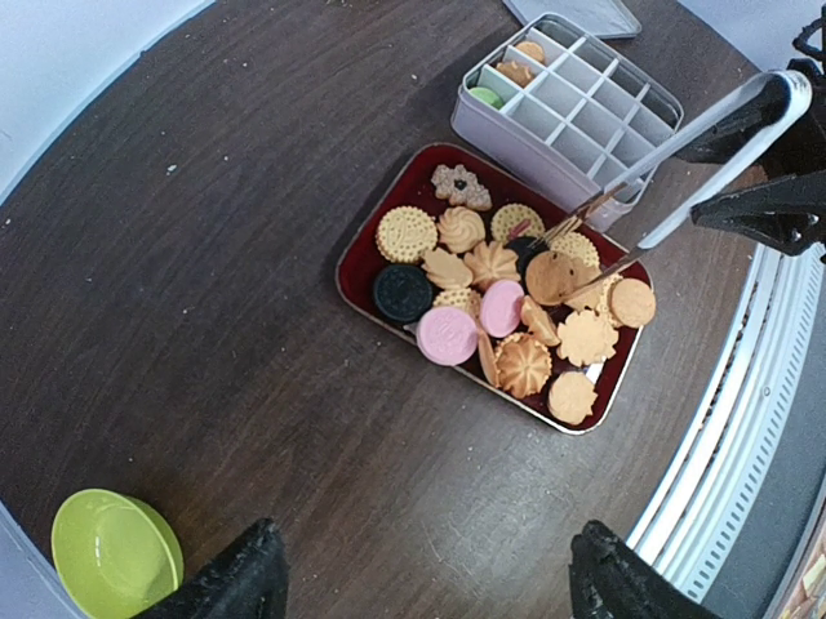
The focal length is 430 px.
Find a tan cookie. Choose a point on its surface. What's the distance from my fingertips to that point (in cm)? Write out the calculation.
Where the fingertips would meet: at (428, 548), depth: about 9.3 cm
Tan cookie: at (405, 235), depth: about 33.5 cm
Forward = object depth - fingertip depth = 33.5 - 9.3 = 24.2 cm
Right of the fingertips: about -1.5 cm
Down from the fingertips: about -12.2 cm
Straight-line distance = sqrt(forward^2 + right^2 + down^2) = sqrt(24.2^2 + (-1.5)^2 + (-12.2)^2) = 27.1 cm
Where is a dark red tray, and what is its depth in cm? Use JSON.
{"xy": [359, 265], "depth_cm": 33.2}
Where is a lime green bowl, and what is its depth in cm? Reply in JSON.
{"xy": [119, 560], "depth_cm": 25.2}
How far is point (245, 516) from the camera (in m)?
0.289
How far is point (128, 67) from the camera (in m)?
0.361
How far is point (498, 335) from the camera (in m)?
0.321
